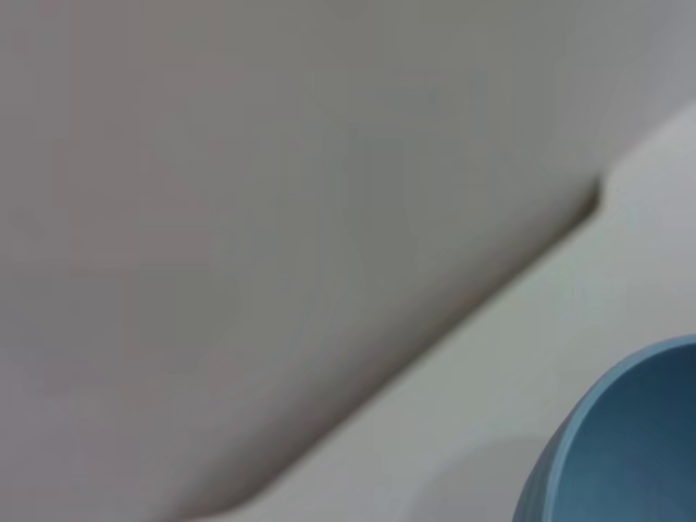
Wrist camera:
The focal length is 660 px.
Say which is more distant from the camera: the spot at 186,107 or the spot at 487,375.
the spot at 487,375
Say which is more distant from the camera: the spot at 117,121 or the spot at 193,340.
the spot at 193,340
Say which is more distant from the camera: the spot at 250,144 or the spot at 30,49.
the spot at 250,144
